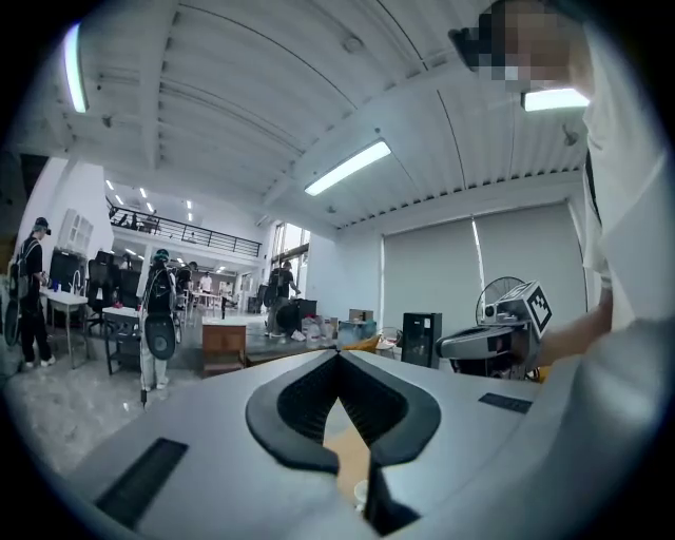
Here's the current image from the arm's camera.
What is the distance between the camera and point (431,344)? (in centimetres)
176 centimetres
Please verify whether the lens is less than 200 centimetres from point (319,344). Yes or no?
no
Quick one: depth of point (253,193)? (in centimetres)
292 centimetres
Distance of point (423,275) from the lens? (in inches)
120 inches
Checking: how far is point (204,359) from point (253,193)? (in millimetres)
3215 millimetres
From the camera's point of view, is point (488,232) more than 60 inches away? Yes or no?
yes
